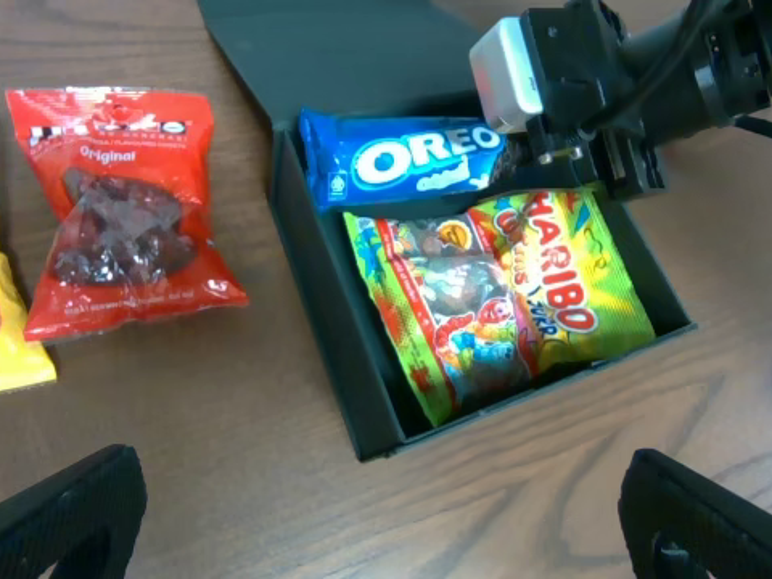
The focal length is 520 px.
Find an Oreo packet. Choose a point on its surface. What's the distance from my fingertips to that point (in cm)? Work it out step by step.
Where the fingertips would meet: at (373, 475), depth: about 9.5 cm
Oreo packet: at (409, 158), depth: about 31.8 cm
Ahead = object depth - fingertip depth = 31.8 - 9.5 = 22.3 cm
Right of the fingertips: about 1.9 cm
Down from the fingertips: about -11.4 cm
Distance = sqrt(ahead^2 + right^2 + down^2) = sqrt(22.3^2 + 1.9^2 + (-11.4)^2) = 25.1 cm
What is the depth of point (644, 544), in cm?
8.8
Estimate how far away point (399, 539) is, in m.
0.30
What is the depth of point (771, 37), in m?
0.22
